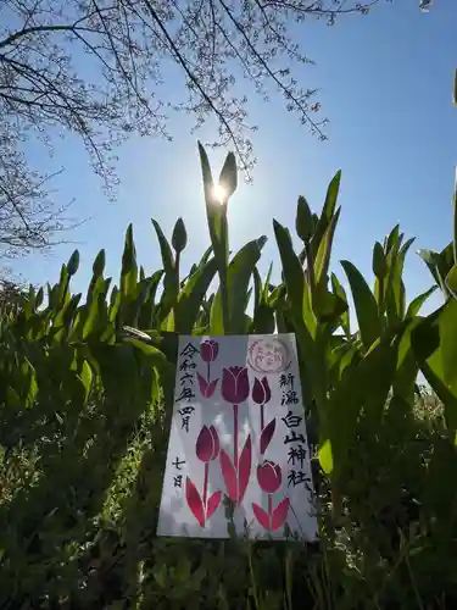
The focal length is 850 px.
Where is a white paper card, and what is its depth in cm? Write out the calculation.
Location: (238, 442)
Edge pixels: (238, 337), (240, 534)
Apparent size = sqrt((240 - 238)^2 + (534 - 337)^2) = 197 px
True size ≈ 15.3 cm
Depth = focal length * true size / apparent size = 850 * 15.3 / 197 = 66.0 cm
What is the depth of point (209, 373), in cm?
70.1
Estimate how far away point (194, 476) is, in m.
0.645
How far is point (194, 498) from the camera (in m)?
0.633
